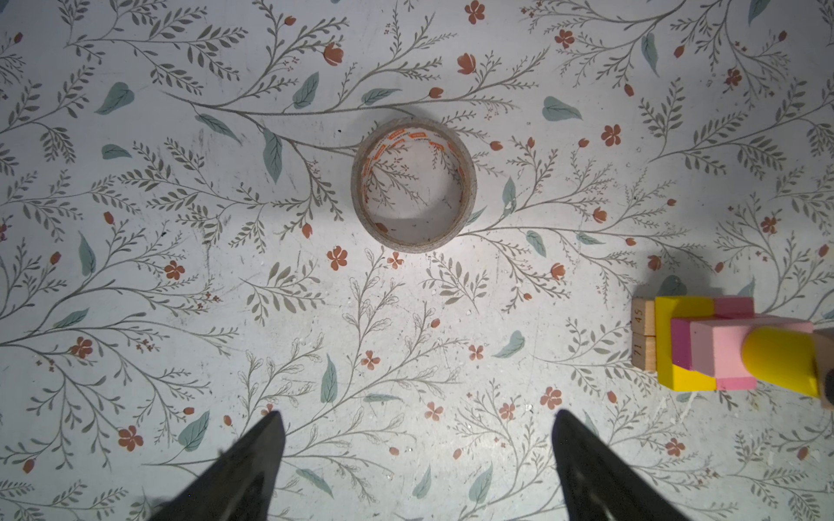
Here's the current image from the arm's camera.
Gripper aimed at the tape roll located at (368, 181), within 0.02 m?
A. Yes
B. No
B
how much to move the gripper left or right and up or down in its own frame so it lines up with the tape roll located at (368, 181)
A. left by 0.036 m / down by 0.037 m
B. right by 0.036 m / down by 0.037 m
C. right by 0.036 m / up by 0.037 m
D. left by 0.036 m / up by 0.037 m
D
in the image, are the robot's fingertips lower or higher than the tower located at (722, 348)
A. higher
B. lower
B
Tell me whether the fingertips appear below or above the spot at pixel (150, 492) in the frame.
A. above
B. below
A
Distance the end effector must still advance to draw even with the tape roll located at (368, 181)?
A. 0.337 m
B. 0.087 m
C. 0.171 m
C
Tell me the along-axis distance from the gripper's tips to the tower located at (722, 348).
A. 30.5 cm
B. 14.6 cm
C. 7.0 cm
C
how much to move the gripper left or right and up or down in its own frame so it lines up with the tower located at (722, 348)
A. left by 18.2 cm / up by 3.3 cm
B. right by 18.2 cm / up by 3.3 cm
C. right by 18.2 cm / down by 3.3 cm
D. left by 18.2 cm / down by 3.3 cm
C
